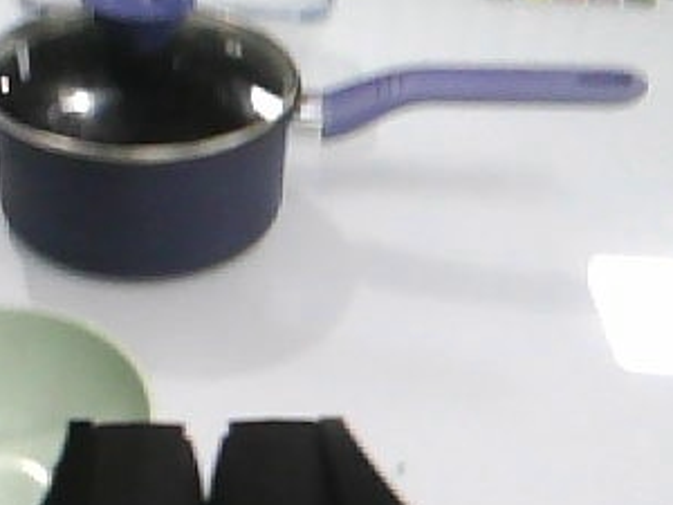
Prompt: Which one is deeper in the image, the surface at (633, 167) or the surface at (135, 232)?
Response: the surface at (633, 167)

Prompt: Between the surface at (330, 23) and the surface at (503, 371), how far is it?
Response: approx. 391 mm

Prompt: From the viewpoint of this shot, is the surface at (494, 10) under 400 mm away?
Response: no

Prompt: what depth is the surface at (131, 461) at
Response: approx. 102 mm

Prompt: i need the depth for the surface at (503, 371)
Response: approx. 573 mm

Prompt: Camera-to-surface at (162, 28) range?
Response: approx. 559 mm

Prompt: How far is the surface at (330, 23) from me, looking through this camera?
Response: approx. 871 mm

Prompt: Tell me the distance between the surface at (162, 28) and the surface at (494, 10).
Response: approx. 430 mm

